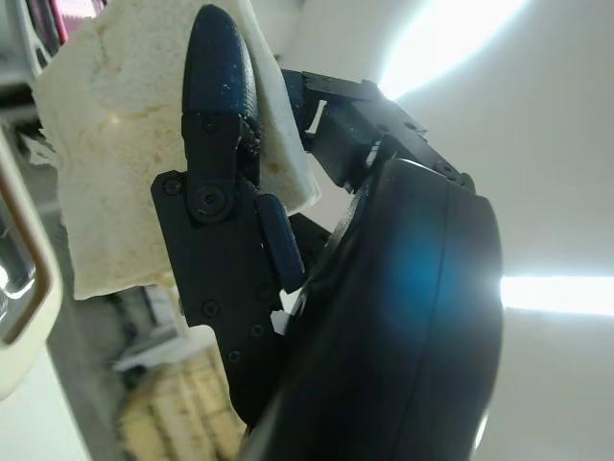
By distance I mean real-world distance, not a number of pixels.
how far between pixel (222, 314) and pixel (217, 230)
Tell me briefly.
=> About 2.1 centimetres, straight-line.
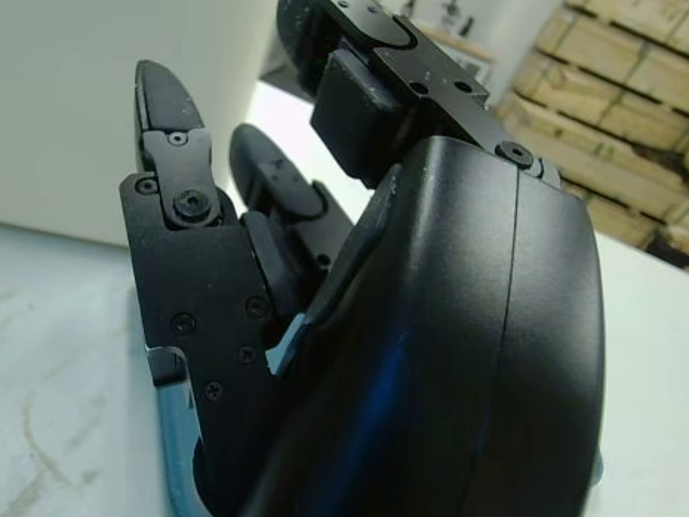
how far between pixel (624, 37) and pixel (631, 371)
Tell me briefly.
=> About 304.1 centimetres, straight-line.
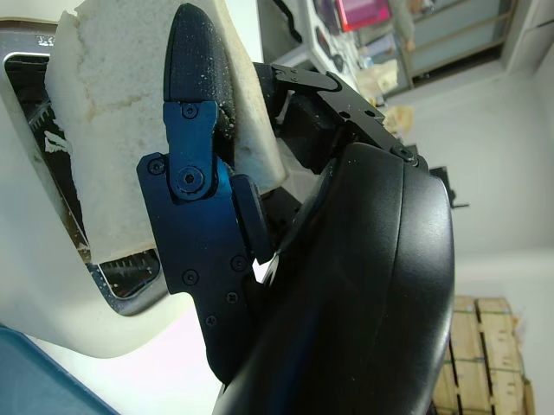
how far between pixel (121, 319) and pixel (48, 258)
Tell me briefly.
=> About 4.5 centimetres, straight-line.
